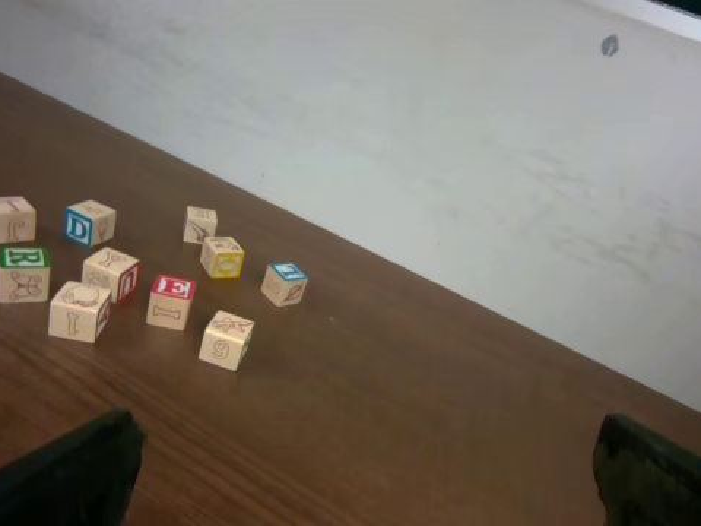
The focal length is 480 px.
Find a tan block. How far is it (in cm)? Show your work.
Location: (228, 333)
Endpoints: (217, 365), (234, 314)
Size in the image = √((234 − 217)² + (365 − 314)²) = 54 px
Physical size ≈ 4.1 cm
Distance = focal length × physical size ÷ size in the image = 480 × 4.1 ÷ 54 = 36.4 cm
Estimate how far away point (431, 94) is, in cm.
57.0
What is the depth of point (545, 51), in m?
0.518
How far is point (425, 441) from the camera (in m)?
0.371
